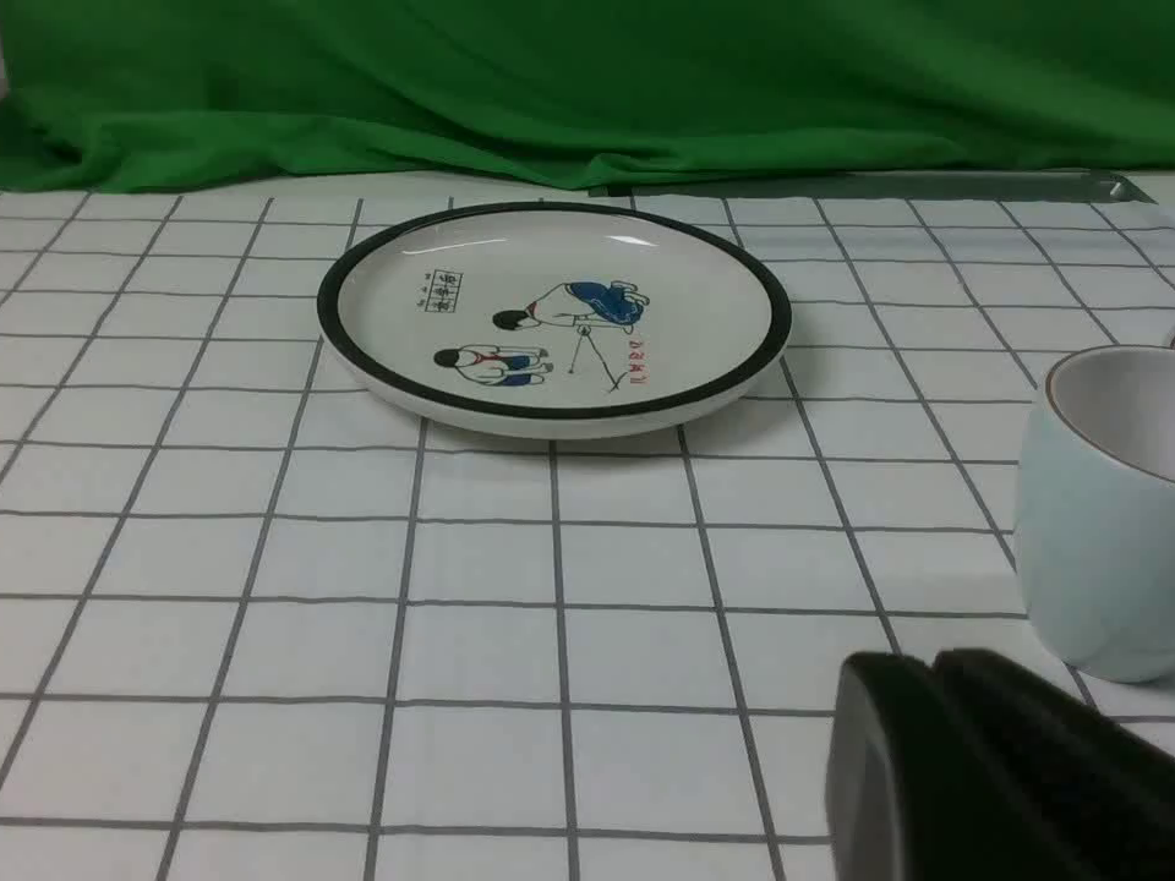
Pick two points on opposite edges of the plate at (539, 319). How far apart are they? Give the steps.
Real size: about 18.3 cm
Edges: (320, 320), (790, 320)
Size in the image = 790 - 320 = 470 px
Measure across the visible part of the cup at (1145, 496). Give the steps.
Real size: about 9.1 cm
Edges: (1145, 346), (1145, 679)
Size in the image = 679 - 346 = 333 px
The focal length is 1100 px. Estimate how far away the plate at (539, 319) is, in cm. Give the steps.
Depth = focal length * real size / size in the image = 1100 * 18.3 / 470 = 42.8 cm
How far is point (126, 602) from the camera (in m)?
0.332
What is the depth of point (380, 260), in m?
0.481
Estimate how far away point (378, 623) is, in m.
0.325
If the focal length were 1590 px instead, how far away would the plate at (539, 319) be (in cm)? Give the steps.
Depth = focal length * real size / size in the image = 1590 * 18.3 / 470 = 61.9 cm
